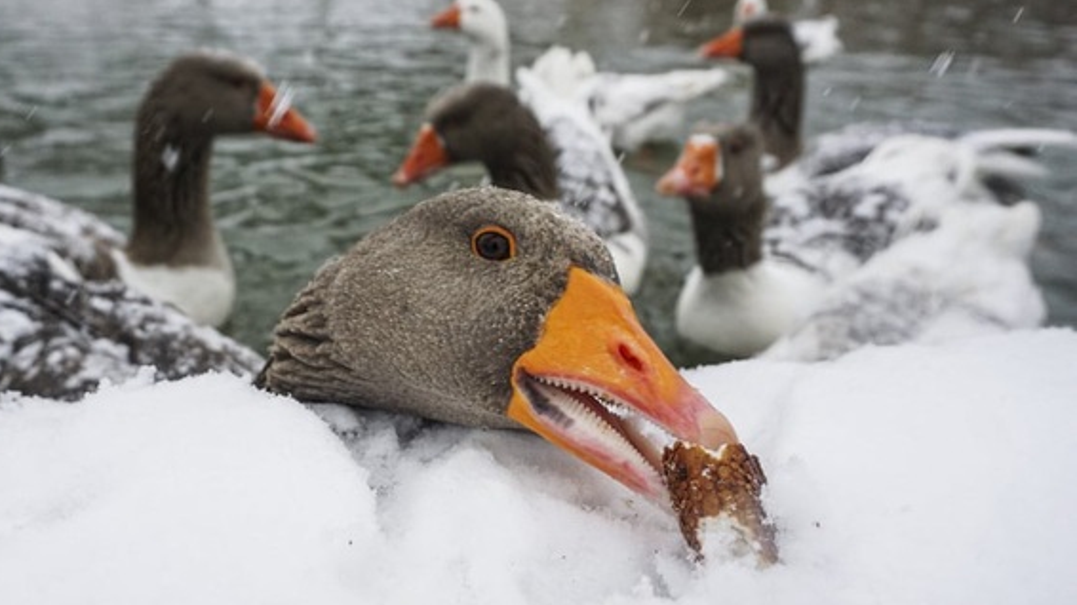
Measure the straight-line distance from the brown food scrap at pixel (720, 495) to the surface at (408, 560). The direct distance between the brown food scrap at pixel (720, 495) and the surface at (408, 560) works out to 4.1 in.
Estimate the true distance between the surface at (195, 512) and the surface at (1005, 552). The actual distance between the surface at (195, 512) and the surface at (1005, 552) is close to 10.5 in.
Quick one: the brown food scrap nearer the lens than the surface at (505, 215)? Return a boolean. true
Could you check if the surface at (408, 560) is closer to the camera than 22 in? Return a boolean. true
